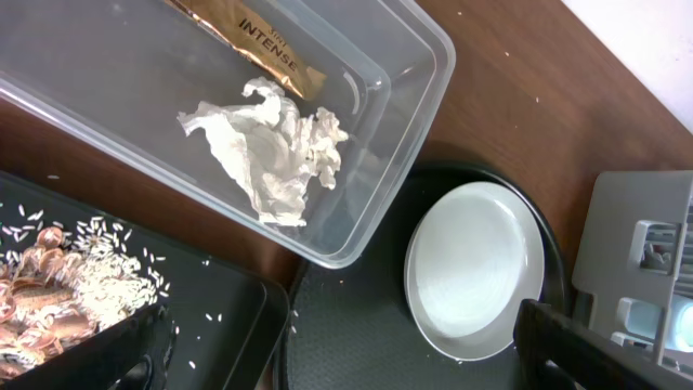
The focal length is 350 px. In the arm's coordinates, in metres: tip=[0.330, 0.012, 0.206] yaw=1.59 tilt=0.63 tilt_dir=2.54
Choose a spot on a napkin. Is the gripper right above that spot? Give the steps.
Napkin: pixel (271, 152)
Where the gripper would land: (243, 245)
Error right in the image ≈ 0.014 m
Error up in the image ≈ 0.073 m
Image right, in the arm's axes = (cos(yaw), sin(yaw)) = (cos(1.59), sin(1.59)) = (-0.019, 1.000)
Image up, in the arm's axes = (-sin(yaw), cos(yaw)) = (-1.000, -0.019)
Move = error right · image right + error up · image up = 0.014 · (-0.019, 1.000) + 0.073 · (-1.000, -0.019) = (-0.073, 0.013) m
New position = tip + move = (0.330, 0.012) + (-0.073, 0.013) = (0.257, 0.025) m
Length of the move = √((-0.073)² + 0.013²) = 0.074 m
Lined up (within 0.02 m)? 0.074 ≥ 0.02, so no
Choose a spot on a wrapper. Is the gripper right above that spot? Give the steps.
Wrapper: pixel (255, 31)
Where the gripper would land: (243, 245)
Error right in the image ≈ -0.001 m
Error up in the image ≈ 0.165 m
Image right, in the arm's axes = (cos(yaw), sin(yaw)) = (cos(1.59), sin(1.59)) = (-0.019, 1.000)
Image up, in the arm's axes = (-sin(yaw), cos(yaw)) = (-1.000, -0.019)
Move = error right · image right + error up · image up = -0.001 · (-0.019, 1.000) + 0.165 · (-1.000, -0.019) = (-0.165, -0.004) m
New position = tip + move = (0.330, 0.012) + (-0.165, -0.004) = (0.165, 0.008) m
Length of the move = √((-0.165)² + (-0.004)²) = 0.165 m
Lined up (within 0.02 m)? 0.165 ≥ 0.02, so no
